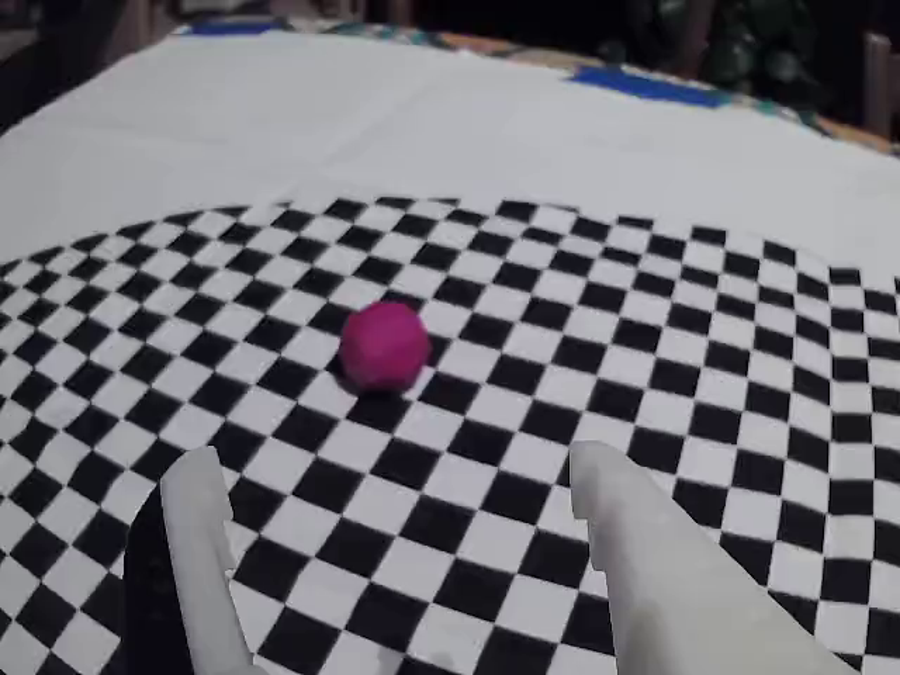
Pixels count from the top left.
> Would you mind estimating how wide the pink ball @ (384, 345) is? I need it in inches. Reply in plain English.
The true width of the pink ball @ (384, 345) is 1.3 inches.
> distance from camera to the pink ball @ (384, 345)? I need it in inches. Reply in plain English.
The pink ball @ (384, 345) sits 10.7 inches from the camera.
